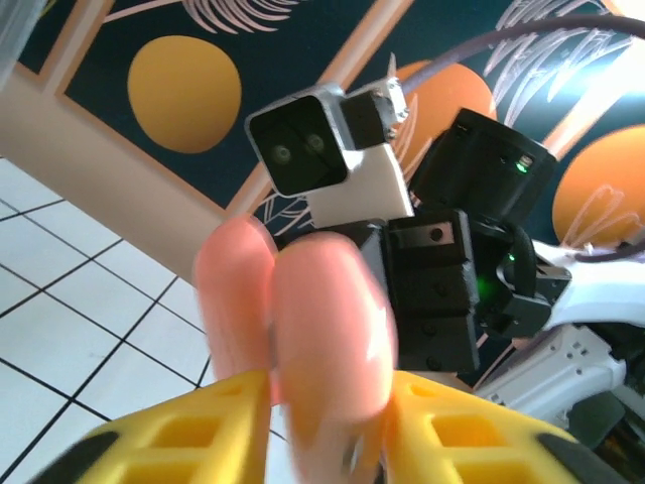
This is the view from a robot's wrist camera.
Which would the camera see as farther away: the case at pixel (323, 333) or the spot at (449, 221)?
the spot at (449, 221)
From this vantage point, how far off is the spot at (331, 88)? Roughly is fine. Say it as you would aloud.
one hundred seventy millimetres
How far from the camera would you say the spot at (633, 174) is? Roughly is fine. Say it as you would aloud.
six hundred seventy-four millimetres
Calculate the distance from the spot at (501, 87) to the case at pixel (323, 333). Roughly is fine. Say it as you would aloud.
six hundred eighty-three millimetres
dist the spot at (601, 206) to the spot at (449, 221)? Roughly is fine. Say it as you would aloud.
six hundred eighty-one millimetres
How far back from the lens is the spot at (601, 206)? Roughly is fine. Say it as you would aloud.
six hundred ninety-one millimetres
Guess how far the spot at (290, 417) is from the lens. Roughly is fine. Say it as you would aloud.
seventy-seven millimetres
